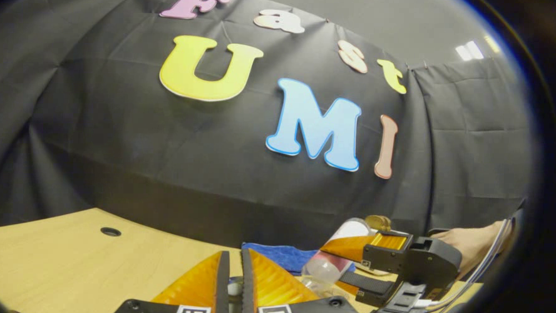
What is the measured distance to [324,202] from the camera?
0.710 metres

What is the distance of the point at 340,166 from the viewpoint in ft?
2.460

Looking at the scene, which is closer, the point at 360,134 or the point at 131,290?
the point at 131,290

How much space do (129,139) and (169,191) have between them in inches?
9.44

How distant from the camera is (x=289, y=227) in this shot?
25.89 inches

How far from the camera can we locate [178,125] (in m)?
0.585

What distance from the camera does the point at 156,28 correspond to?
2.000 feet

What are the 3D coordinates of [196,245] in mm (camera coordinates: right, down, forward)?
(-239, 316, 527)

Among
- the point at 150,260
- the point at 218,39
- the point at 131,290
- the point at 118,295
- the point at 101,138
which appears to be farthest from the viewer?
the point at 218,39

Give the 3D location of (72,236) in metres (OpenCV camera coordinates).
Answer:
(-0.454, 0.213, 0.235)

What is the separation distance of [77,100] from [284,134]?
804mm

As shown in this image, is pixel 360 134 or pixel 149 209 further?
pixel 360 134

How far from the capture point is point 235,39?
2.432 feet

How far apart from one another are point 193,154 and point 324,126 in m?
0.498

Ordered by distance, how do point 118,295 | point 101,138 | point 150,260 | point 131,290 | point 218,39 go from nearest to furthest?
point 118,295
point 131,290
point 150,260
point 101,138
point 218,39

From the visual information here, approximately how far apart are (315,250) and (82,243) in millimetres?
747

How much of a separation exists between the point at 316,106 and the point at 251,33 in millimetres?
503

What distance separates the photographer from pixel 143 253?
0.336m

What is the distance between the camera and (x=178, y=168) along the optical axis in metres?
0.564

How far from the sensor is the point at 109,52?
1.626 feet

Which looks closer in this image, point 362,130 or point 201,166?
point 201,166

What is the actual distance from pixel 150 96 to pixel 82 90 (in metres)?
0.309

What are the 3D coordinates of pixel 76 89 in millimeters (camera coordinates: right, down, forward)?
(-739, -319, 422)
